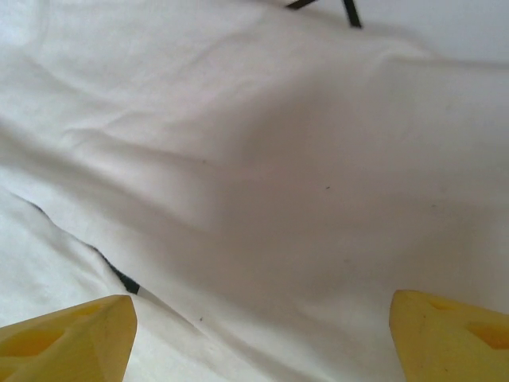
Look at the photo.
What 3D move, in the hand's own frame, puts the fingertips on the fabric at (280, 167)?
right by 8 mm, up by 28 mm and forward by 45 mm
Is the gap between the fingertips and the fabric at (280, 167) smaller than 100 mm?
yes
